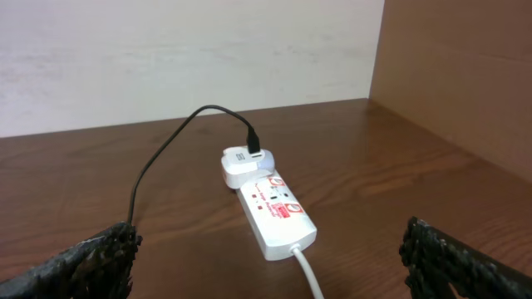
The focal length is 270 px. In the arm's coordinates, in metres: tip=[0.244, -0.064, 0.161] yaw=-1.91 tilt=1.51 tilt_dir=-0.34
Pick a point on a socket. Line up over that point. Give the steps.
Socket: at (274, 211)
Spot straight below the gripper: below the image
Offset right in the image ≈ 0.011 m
Offset up in the image ≈ 0.174 m
Image right, in the arm's axes = (cos(yaw), sin(yaw)) = (cos(-1.91), sin(-1.91)) = (-0.333, -0.943)
Image up, in the arm's axes = (-sin(yaw), cos(yaw)) = (0.943, -0.333)
Move = offset right × image right + offset up × image up = 0.011 × (-0.333, -0.943) + 0.174 × (0.943, -0.333) = (0.160, -0.068) m
New position = tip + move = (0.244, -0.064) + (0.160, -0.068) = (0.404, -0.132) m
Distance to move = √(0.160² + (-0.068)²) = 0.174 m
Lined up before the move (within 0.02 m)? 0.174 ≥ 0.02, so no
